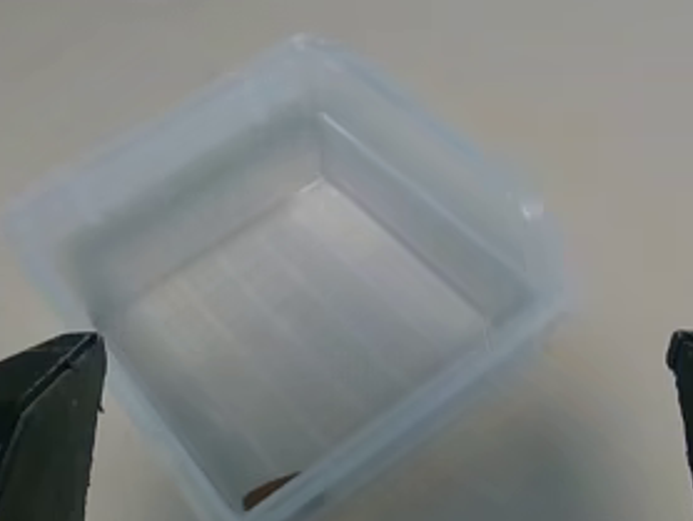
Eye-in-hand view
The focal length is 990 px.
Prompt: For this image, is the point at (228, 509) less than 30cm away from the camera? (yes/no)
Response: Yes

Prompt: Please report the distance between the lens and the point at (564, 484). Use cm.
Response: Somewhere near 22.6cm.

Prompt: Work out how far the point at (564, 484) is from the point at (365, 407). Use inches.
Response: approx 2.1in

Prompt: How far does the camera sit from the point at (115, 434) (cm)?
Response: Approximately 25.3cm.

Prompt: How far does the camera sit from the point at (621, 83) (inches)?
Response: Depth: 12.3in.

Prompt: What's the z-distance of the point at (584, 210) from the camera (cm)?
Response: Approximately 28.0cm.

